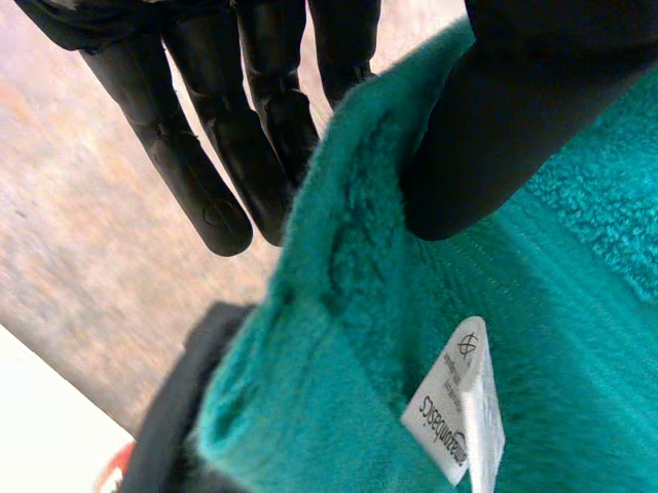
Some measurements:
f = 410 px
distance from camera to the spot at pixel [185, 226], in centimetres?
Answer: I'd estimate 64.7 centimetres.
